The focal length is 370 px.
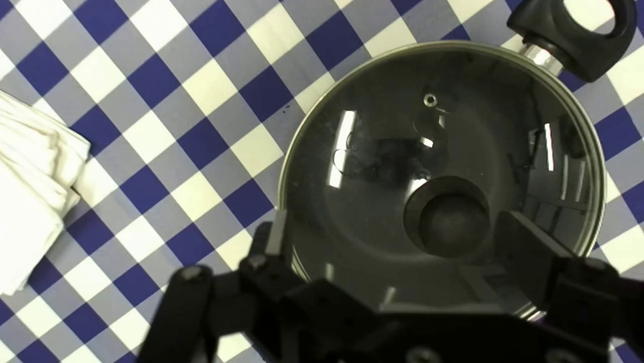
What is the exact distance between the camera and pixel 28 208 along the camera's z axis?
399mm

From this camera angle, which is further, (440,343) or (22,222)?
(22,222)

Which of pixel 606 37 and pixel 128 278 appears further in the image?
pixel 128 278

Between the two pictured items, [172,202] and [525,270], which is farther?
[172,202]

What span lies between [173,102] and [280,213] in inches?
11.95

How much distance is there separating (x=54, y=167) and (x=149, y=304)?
0.19m

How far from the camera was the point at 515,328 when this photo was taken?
0.301ft

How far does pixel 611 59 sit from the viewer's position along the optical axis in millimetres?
263

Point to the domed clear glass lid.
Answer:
[438, 152]

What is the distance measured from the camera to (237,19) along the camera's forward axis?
14.68 inches

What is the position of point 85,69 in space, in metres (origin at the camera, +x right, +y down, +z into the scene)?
(-0.254, -0.121, 0.393)

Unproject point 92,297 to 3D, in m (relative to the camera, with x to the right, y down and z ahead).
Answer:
(-0.286, 0.141, 0.456)

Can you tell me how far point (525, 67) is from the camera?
0.27 metres

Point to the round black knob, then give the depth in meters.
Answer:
[455,225], 0.244 meters

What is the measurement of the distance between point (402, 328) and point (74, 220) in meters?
0.47

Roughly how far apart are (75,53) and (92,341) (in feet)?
1.14

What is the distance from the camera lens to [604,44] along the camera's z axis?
0.26 meters

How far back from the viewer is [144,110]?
0.40 metres

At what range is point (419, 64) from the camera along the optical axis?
0.909ft
